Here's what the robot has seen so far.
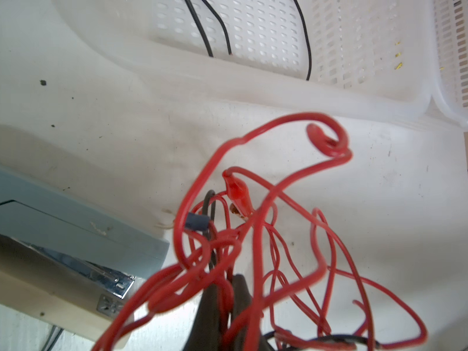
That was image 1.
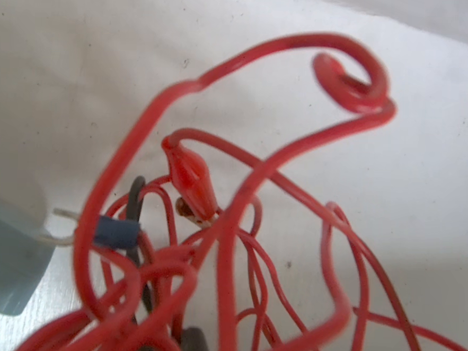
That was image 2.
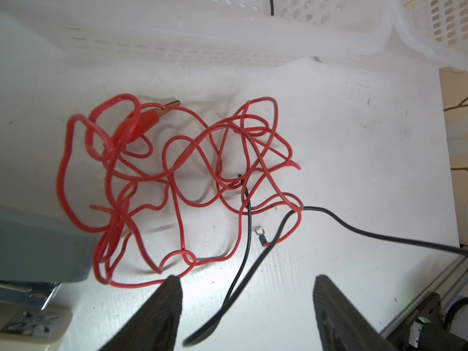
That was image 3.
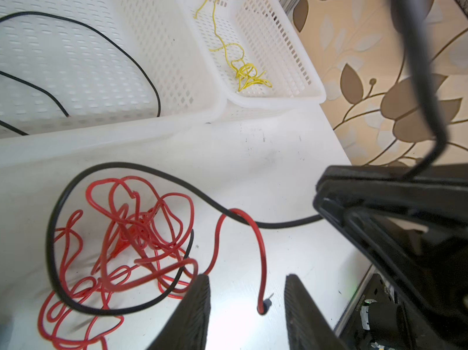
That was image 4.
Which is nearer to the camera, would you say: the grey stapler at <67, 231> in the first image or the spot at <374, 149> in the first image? grey stapler at <67, 231> in the first image
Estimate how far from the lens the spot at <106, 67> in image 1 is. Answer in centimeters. 16.1
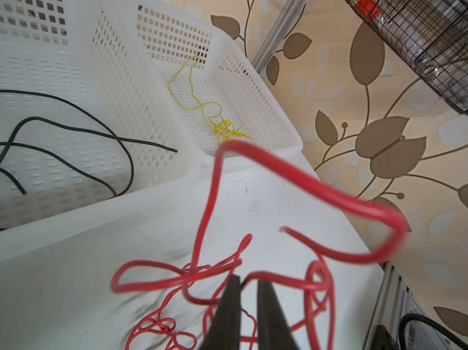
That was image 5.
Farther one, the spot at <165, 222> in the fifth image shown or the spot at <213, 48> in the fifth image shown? spot at <213, 48> in the fifth image shown
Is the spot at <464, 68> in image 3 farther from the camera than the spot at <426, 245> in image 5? Nope.
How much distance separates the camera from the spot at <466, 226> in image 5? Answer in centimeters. 40.3
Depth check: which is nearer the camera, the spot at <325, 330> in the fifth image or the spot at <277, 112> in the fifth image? spot at <325, 330> in the fifth image
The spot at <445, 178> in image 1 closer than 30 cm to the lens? Nope.
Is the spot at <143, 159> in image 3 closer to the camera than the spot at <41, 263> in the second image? Nope.
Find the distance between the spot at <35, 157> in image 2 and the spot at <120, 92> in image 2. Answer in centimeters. 4.6
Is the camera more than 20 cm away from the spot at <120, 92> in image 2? Nope.
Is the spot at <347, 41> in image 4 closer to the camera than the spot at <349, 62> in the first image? Nope.
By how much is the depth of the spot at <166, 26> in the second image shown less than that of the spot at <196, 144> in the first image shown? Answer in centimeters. 2.8
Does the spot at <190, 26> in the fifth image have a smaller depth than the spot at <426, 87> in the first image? Nope.
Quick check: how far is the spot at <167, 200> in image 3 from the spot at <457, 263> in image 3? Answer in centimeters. 63.5
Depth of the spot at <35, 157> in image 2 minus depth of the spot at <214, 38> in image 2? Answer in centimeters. -3.8
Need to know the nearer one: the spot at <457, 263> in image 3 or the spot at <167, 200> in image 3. spot at <167, 200> in image 3
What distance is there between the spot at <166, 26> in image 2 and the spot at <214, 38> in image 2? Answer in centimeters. 2.6
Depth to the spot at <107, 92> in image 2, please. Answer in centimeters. 15.1
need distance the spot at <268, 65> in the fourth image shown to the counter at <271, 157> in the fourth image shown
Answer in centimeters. 20.8
